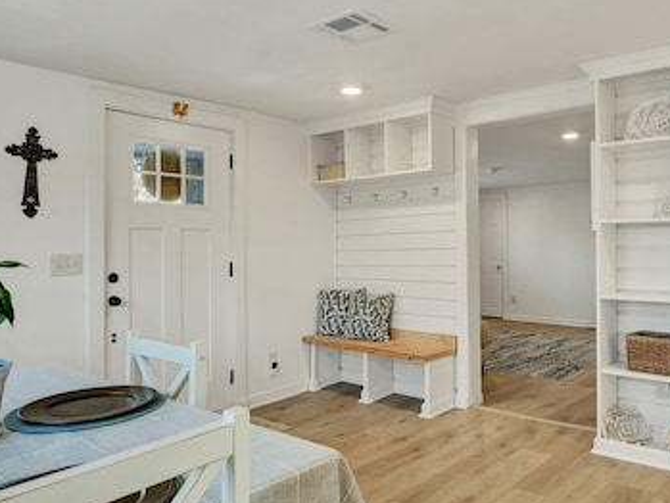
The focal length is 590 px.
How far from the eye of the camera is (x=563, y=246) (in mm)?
8647

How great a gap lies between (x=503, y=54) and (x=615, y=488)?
2286 mm

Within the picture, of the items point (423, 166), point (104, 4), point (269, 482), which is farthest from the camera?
point (423, 166)

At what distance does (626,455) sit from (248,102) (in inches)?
129

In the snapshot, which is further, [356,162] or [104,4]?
[356,162]

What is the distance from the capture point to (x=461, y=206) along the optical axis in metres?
4.26

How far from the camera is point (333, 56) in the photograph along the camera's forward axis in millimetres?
3135

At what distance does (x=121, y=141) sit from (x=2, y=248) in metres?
0.96

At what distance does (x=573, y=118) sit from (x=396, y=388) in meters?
2.61

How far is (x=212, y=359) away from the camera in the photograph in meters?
4.30

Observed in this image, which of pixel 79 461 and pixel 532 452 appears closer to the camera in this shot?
pixel 79 461

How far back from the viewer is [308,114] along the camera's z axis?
14.9ft

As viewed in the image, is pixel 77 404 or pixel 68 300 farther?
pixel 68 300

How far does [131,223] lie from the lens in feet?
12.8

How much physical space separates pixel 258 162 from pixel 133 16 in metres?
1.91

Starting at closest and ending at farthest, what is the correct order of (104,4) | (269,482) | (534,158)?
1. (269,482)
2. (104,4)
3. (534,158)

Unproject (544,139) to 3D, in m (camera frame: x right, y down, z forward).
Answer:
(1.99, -1.07, 5.45)

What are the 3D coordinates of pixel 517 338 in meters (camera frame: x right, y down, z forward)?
(2.33, 1.10, 7.34)

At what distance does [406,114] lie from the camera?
13.6 ft

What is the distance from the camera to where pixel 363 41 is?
2883 mm

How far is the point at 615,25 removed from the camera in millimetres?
2601

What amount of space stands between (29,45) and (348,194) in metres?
2.60

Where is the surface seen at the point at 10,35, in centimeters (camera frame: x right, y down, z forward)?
(-152, -102, 295)
